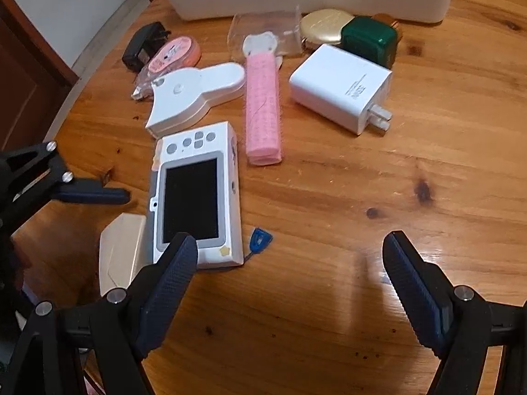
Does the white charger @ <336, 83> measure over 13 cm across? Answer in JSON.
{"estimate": false}
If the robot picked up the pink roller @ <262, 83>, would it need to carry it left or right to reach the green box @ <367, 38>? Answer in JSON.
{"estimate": "right"}
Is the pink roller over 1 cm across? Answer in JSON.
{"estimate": true}
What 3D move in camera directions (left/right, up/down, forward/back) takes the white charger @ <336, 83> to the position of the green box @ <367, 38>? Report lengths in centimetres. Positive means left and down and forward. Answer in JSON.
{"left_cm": -2.3, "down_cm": -3.5, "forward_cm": 0.5}
